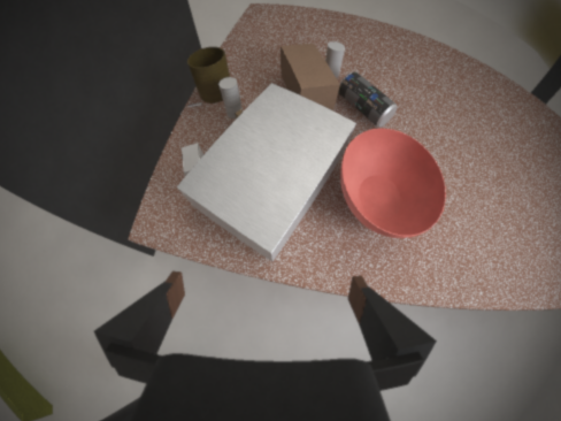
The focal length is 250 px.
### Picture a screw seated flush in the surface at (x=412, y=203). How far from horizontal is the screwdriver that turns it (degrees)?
49

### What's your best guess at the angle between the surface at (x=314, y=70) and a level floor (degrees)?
0

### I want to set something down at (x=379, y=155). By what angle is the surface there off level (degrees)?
48

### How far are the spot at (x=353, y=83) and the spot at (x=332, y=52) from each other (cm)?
9.4

